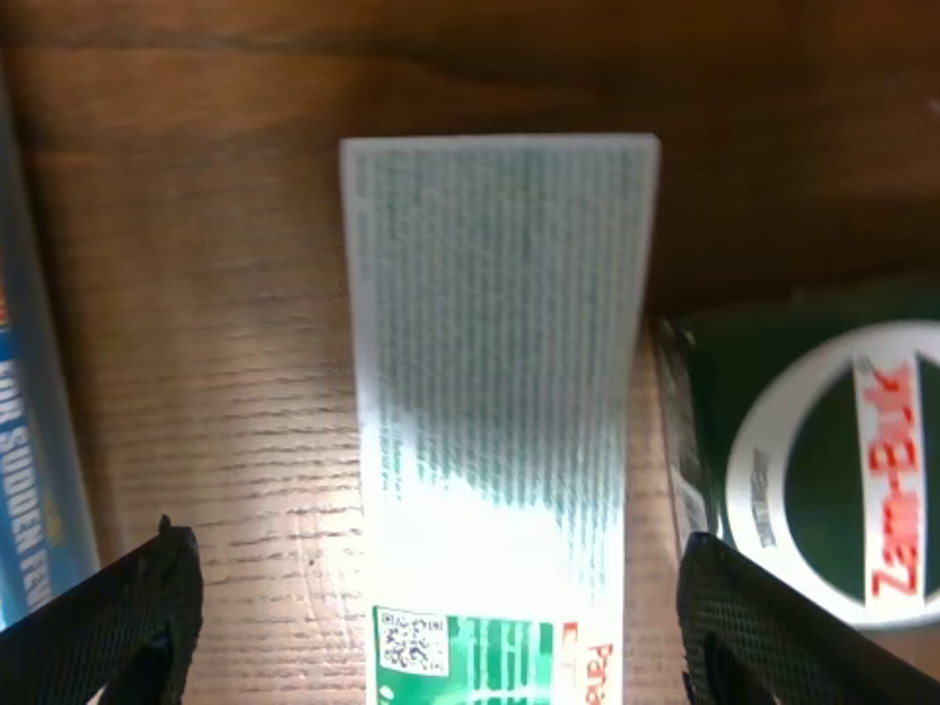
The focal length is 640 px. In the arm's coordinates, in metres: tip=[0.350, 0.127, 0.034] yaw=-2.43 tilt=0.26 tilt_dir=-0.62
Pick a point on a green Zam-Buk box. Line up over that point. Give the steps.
Green Zam-Buk box: at (868, 420)
Spot straight below the gripper: (444, 525)
Error right in the image ≈ 0.071 m
Error up in the image ≈ 0.022 m
Image right, in the arm's axes = (cos(yaw), sin(yaw)) = (cos(-2.43), sin(-2.43)) = (-0.757, -0.653)
Image up, in the arm's axes = (-sin(yaw), cos(yaw)) = (0.653, -0.757)
Move = error right × image right + error up × image up = 0.071 × (-0.757, -0.653) + 0.022 × (0.653, -0.757) = (-0.039, -0.063) m
New position = tip + move = (0.350, 0.127) + (-0.039, -0.063) = (0.311, 0.064) m
Distance to move = √((-0.039)² + (-0.063)²) = 0.074 m
Lined up already (within 0.02 m)? 0.074 ≥ 0.02, so no
